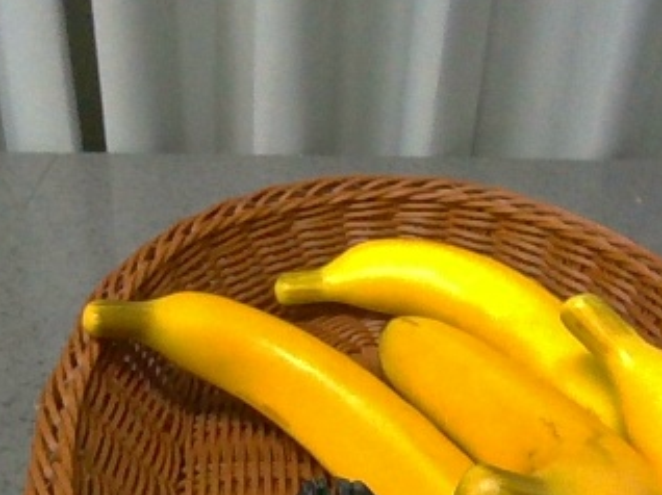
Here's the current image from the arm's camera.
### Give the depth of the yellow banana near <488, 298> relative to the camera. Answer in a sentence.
The camera is separated from the yellow banana near <488, 298> by 0.369 m.

